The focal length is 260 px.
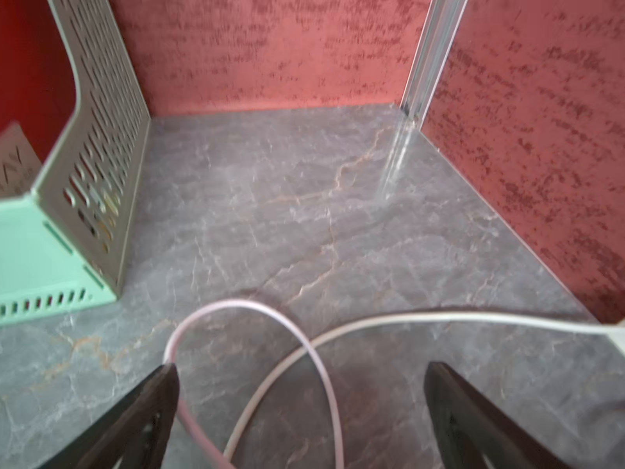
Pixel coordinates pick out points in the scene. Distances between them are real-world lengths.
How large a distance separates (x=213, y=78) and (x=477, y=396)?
17.00 inches

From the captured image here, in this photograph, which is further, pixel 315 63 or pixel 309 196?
pixel 315 63

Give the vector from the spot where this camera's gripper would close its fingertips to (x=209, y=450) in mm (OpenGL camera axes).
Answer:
(-50, -58, -42)

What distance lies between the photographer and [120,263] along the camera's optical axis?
0.630 ft

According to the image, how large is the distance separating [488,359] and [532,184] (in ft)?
0.72

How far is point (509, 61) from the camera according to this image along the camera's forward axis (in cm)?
31.1

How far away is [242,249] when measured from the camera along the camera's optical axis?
0.22 metres

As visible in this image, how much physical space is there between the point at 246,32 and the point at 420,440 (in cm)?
43.5

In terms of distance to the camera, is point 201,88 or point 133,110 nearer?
point 133,110

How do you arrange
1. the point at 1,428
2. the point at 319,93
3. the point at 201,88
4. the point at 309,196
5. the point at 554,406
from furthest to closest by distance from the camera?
the point at 319,93, the point at 201,88, the point at 309,196, the point at 554,406, the point at 1,428

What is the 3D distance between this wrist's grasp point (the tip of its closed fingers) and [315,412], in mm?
74

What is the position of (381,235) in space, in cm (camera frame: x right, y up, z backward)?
(6.2, -0.1, -24.6)

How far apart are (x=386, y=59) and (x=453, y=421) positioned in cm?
46.3

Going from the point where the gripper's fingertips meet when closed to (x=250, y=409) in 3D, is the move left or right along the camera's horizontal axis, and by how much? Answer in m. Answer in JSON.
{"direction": "left", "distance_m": 0.031}

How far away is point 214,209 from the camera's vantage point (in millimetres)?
251

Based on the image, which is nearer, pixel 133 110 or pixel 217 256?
pixel 217 256

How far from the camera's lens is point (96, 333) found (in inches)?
6.64

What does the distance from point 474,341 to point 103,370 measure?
24.3cm

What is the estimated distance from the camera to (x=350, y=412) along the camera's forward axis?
0.15 metres

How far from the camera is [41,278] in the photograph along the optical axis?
14.3 centimetres

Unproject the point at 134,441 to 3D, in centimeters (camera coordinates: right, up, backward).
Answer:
(-5.2, -5.7, -7.5)

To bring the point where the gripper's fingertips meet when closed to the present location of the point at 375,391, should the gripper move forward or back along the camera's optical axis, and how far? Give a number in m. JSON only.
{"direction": "forward", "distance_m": 0.067}

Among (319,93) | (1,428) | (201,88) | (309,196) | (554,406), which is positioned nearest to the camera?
(1,428)

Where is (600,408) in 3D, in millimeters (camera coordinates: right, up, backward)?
(173, -97, -170)

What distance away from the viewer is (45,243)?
0.422ft

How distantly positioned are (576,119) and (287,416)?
34.7 centimetres

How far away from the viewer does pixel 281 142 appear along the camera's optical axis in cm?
33.3
